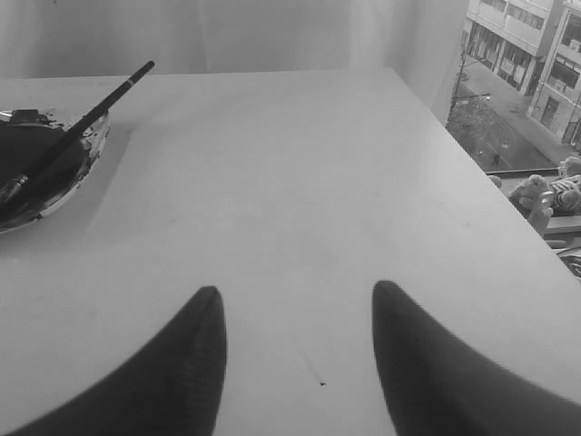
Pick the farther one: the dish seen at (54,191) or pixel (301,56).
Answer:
Pixel (301,56)
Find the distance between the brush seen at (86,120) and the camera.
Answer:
Roughly 497 mm
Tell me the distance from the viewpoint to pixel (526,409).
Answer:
Roughly 63 mm
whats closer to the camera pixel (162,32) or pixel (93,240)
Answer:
Pixel (93,240)
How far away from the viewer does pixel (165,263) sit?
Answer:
Roughly 355 mm
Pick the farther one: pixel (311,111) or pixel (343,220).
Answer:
Pixel (311,111)
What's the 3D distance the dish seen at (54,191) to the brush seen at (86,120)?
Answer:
Roughly 123 mm
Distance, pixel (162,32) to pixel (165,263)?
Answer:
Roughly 506 mm
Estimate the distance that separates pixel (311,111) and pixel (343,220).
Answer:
Roughly 237 mm
